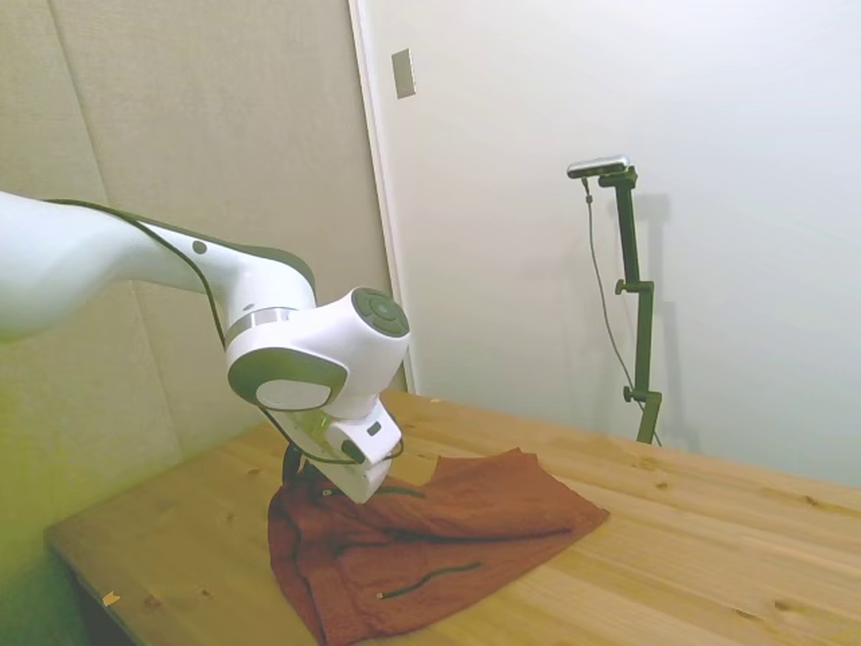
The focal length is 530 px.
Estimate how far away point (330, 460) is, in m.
0.646
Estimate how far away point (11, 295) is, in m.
0.353
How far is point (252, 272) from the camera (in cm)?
54.6
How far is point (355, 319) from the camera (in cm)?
50.9
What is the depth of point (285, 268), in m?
0.563
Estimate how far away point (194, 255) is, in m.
0.512
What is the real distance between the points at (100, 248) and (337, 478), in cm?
37.5
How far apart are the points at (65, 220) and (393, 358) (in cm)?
29.9
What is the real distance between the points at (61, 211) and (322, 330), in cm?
22.5
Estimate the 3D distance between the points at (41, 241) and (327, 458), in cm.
38.6
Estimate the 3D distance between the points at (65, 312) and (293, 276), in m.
0.215
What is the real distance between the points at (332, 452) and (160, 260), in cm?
29.4
